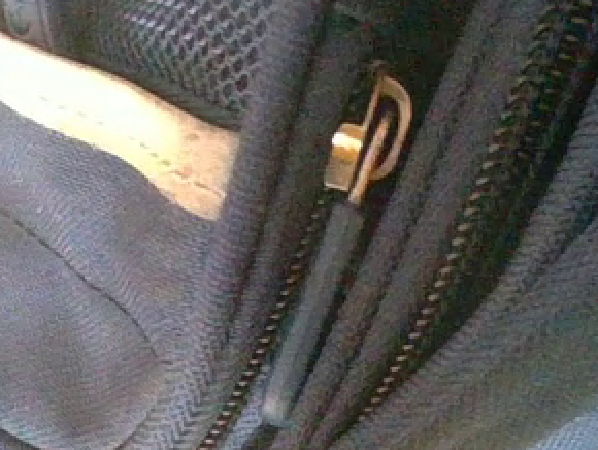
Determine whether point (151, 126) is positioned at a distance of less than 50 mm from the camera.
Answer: no
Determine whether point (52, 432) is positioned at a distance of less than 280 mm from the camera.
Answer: yes
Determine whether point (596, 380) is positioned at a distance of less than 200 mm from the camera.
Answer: yes
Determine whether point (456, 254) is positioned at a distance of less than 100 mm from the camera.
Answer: yes
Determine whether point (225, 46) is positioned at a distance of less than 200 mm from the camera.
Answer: yes
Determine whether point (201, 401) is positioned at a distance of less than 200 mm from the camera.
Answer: yes
